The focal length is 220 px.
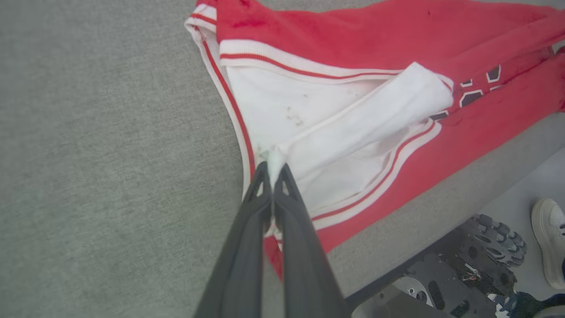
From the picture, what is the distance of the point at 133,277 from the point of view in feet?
0.436

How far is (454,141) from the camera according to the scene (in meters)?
0.195

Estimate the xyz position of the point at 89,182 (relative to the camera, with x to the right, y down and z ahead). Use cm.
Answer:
(-12.2, 2.0, 13.3)

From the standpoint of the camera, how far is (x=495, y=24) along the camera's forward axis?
0.224 meters

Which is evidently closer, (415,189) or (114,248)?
(114,248)

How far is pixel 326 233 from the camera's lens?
0.160 meters

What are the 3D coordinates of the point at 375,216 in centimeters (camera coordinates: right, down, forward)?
(7.5, 5.2, 17.4)

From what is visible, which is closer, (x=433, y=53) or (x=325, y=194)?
(x=325, y=194)

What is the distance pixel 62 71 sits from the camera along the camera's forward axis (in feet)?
0.456

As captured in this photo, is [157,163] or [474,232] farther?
[474,232]

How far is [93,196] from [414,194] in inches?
9.37

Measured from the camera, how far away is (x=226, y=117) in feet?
0.514

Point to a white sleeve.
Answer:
(326, 128)

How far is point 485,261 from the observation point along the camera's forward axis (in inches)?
17.54

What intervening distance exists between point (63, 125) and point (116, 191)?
0.055 metres

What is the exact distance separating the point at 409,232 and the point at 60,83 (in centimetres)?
29.8

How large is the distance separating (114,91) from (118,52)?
1.17 inches

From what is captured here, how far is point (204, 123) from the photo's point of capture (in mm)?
153
